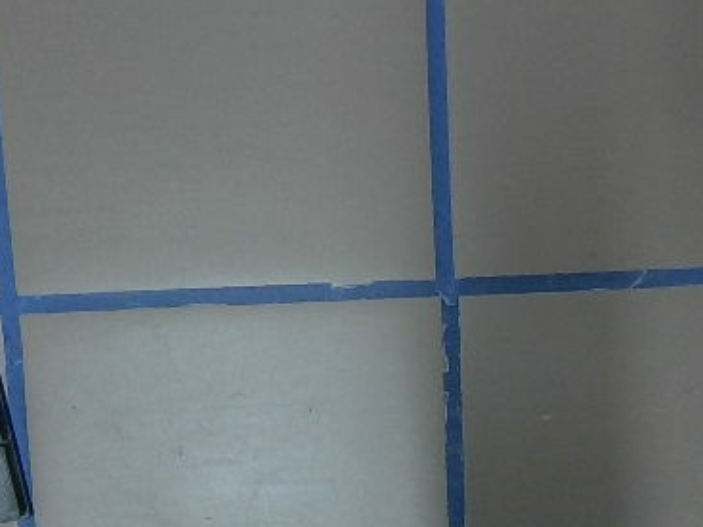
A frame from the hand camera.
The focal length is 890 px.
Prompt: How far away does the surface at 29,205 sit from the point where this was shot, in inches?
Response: 19.3 inches

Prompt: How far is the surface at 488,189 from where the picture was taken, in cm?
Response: 47.8 centimeters

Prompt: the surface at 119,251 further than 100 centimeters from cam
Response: no

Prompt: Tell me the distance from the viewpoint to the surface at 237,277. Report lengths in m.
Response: 0.486 meters

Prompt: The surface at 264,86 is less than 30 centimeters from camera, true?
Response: no

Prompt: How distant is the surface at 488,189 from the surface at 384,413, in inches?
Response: 5.3 inches

